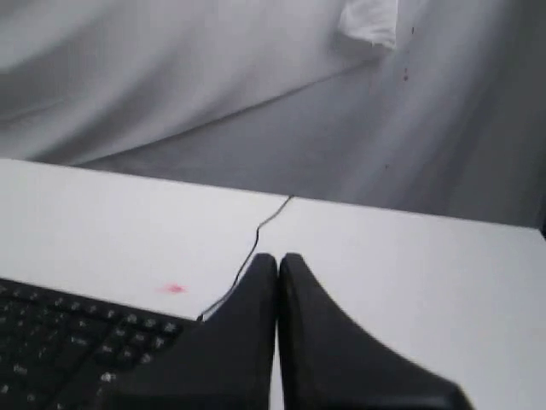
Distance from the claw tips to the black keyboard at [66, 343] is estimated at 0.317 meters.
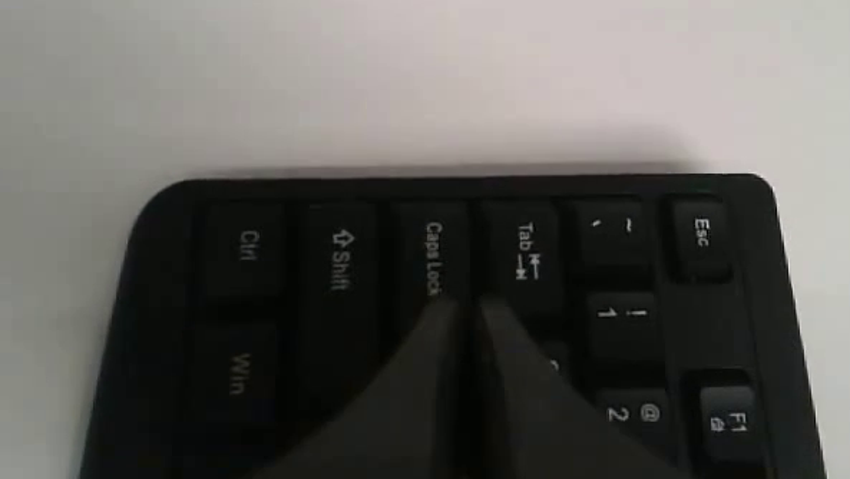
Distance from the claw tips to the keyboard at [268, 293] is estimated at 0.045 meters.
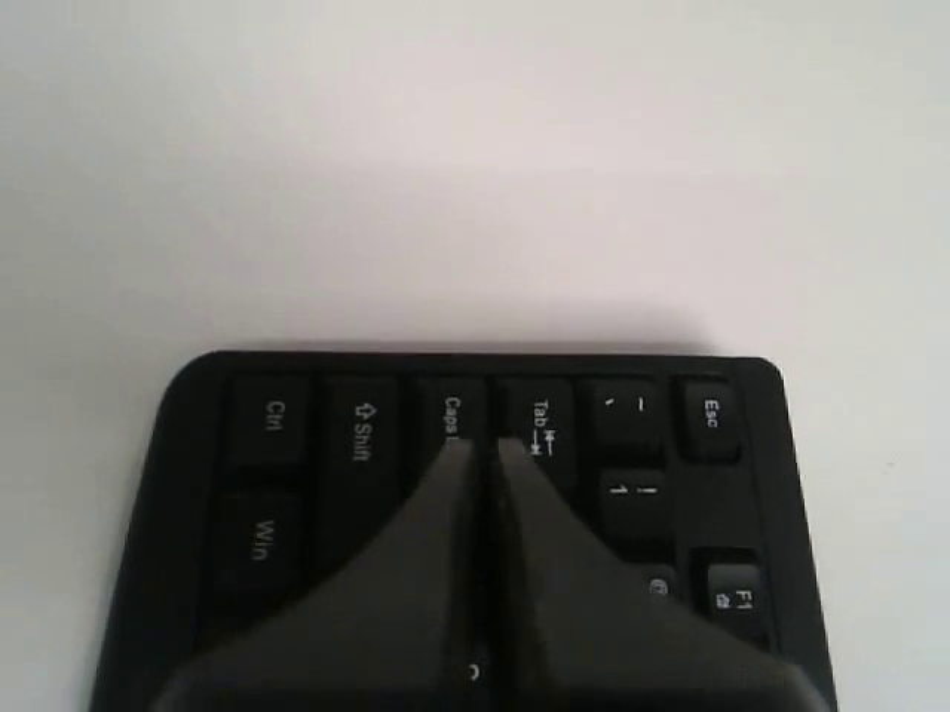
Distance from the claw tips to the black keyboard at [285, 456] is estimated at 0.051 meters.
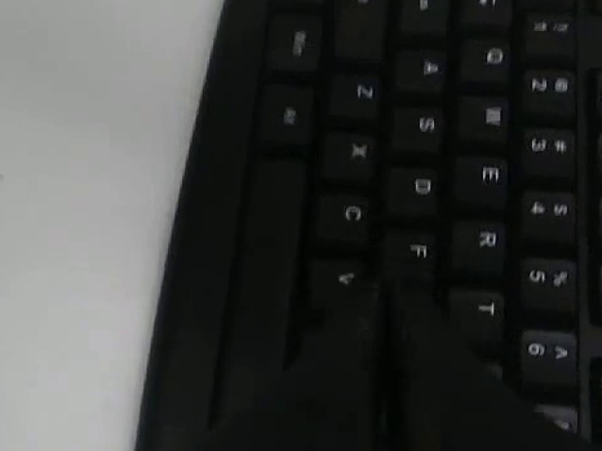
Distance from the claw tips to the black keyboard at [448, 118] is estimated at 0.087 meters.
